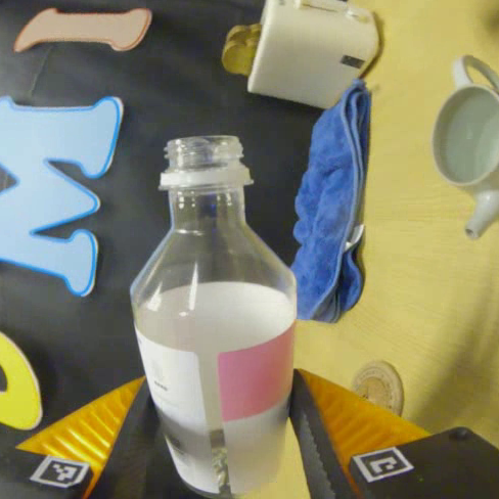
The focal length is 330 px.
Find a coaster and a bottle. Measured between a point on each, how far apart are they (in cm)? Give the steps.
Coaster: pixel (378, 386), depth ≈ 24.7 cm
Bottle: pixel (214, 320), depth ≈ 9.3 cm
Gap in the image plane ≈ 20.3 cm
Depth gap = 24.7 − 9.3 = 15.4 cm
Straight-line distance = √(gap in the image plane² + depth gap²) = √(20.3² + 15.4²) = 25.5 cm
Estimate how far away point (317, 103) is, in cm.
51.2
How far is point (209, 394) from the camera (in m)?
0.095
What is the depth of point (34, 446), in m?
0.071
